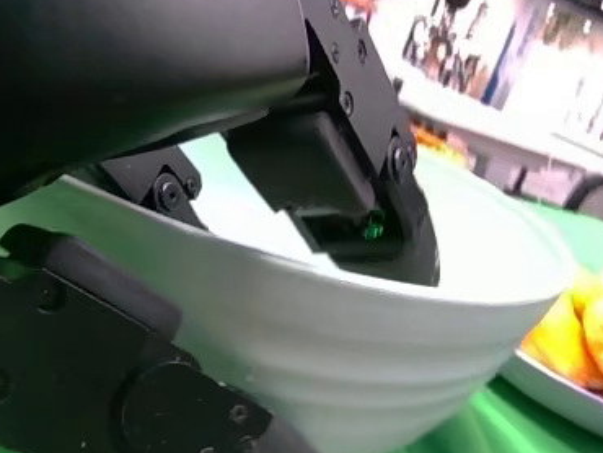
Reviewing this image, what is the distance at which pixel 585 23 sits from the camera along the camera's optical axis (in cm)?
492.4

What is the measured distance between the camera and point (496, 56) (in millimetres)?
5001

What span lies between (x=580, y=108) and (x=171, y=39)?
5.648 metres

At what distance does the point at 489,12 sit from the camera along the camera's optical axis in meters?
4.895

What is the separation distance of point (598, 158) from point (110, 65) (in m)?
1.551

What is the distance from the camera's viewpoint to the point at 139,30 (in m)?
0.084

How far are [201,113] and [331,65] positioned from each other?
44 mm

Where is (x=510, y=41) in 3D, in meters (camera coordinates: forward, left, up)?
(4.966, -1.623, 1.429)

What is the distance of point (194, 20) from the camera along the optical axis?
90 mm

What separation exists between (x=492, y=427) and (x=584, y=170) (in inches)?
46.88

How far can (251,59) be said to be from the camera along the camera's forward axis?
3.86 inches

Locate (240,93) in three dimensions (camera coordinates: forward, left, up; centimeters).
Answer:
(9.8, 0.9, 2.0)

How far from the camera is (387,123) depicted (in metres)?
0.152

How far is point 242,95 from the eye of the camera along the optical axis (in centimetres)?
9.8
